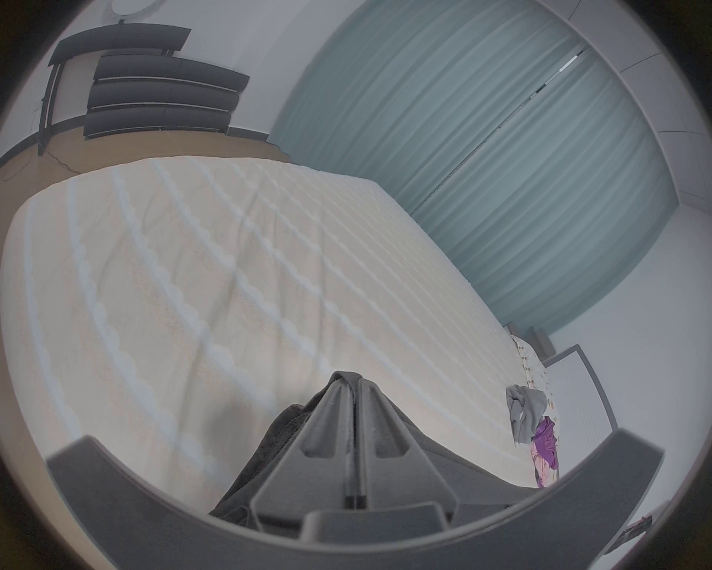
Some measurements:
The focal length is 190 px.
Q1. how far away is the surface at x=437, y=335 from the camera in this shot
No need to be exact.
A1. 437 mm

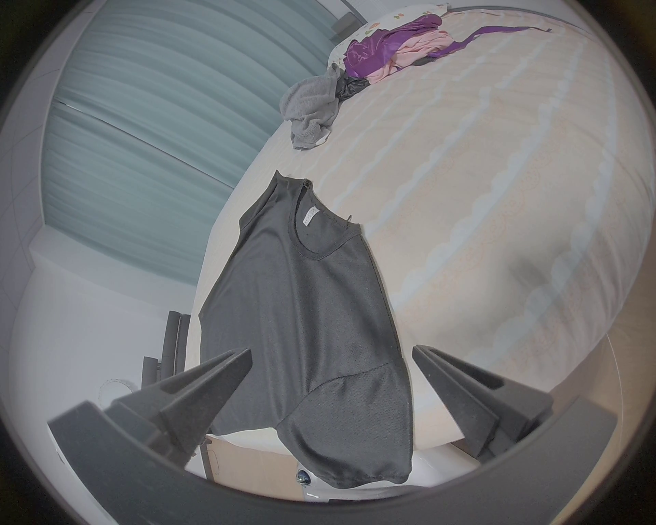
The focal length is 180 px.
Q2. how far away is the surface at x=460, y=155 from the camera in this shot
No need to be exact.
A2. 133 mm

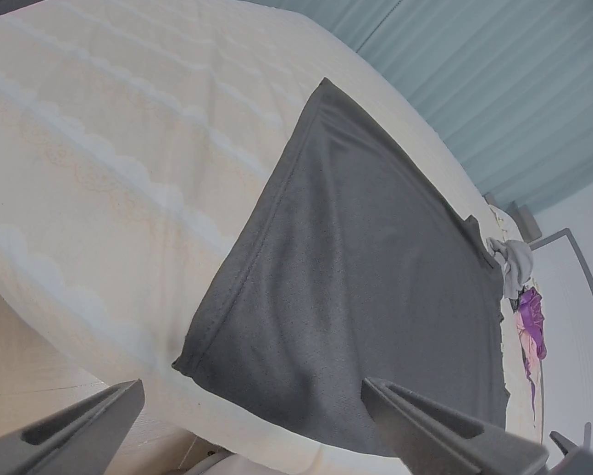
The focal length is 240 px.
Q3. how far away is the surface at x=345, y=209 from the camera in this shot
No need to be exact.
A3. 223 mm

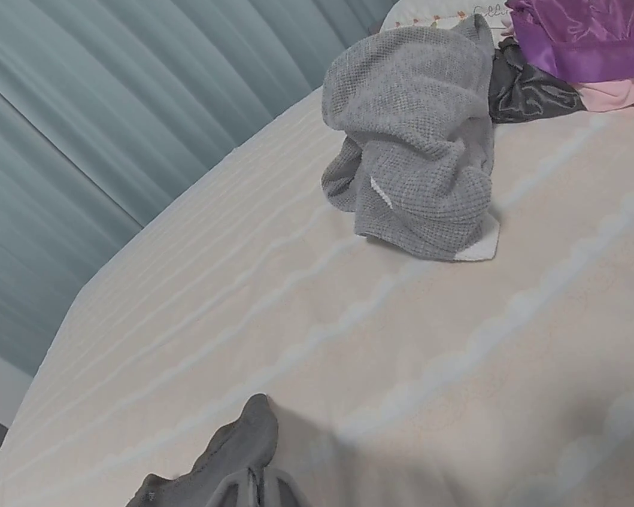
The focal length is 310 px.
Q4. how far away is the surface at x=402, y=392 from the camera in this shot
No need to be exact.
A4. 161 mm

